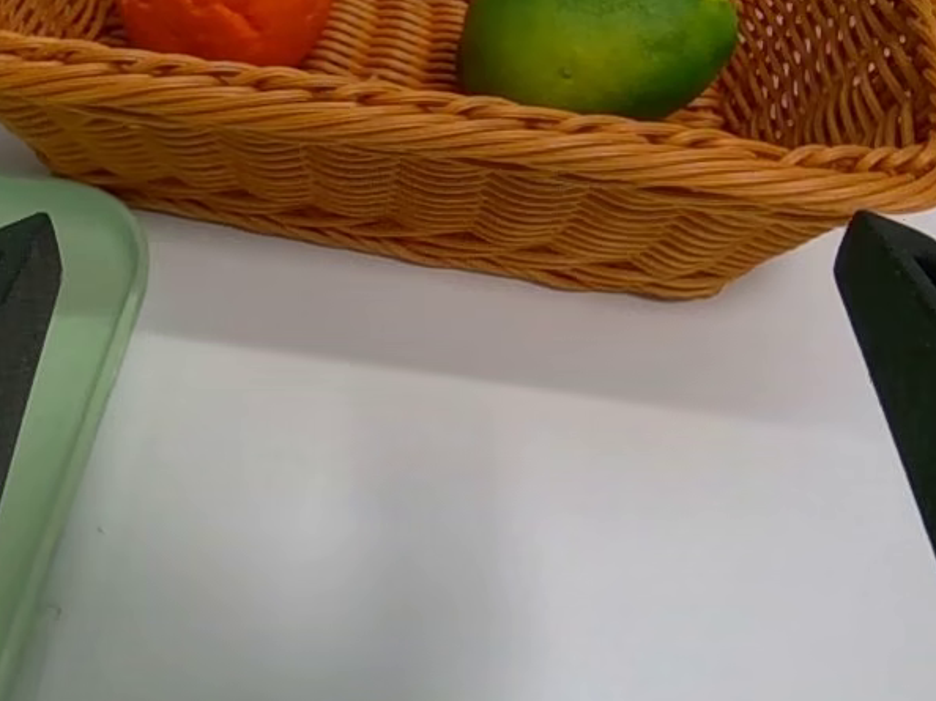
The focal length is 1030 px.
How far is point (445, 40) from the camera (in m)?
0.393
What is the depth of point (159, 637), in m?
0.251
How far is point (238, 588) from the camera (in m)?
0.262
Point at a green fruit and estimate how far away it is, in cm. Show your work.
Pixel: (604, 25)
Endpoints: (467, 12), (736, 37)
Span in pixels = √((736 - 467)² + (37 - 12)²) = 270 px
Actual span ≈ 8.3 cm
Distance from the camera = focal length · actual span / span in pixels = 1030 · 8.3 / 270 = 31.7 cm
